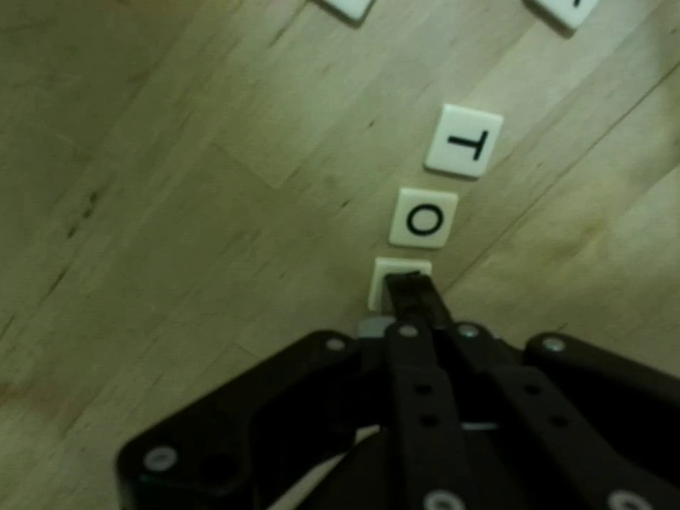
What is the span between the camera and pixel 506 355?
120mm

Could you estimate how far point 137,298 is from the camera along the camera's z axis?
0.539 ft

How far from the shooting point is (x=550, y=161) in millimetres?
166

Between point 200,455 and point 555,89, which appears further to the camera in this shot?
point 555,89

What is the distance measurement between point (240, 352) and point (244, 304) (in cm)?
2.0

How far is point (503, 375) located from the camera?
0.339 ft

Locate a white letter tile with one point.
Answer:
[380, 273]

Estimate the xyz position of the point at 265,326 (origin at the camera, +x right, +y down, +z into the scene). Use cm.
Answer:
(-2.5, 2.4, 17.7)

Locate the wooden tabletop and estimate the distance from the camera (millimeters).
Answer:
(137, 213), 152 millimeters

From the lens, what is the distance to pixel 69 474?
194mm

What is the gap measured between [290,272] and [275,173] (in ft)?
0.112

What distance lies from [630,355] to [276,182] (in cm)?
15.5

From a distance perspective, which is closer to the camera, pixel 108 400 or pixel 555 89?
pixel 555 89

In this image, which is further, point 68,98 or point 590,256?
point 590,256

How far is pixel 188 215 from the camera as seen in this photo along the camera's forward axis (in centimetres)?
15.4

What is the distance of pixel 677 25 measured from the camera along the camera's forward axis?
0.501 ft

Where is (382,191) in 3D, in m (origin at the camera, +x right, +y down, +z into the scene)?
(0.013, -0.020, 0.161)

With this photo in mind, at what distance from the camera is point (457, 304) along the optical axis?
0.607 feet

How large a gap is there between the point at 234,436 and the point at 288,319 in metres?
0.088
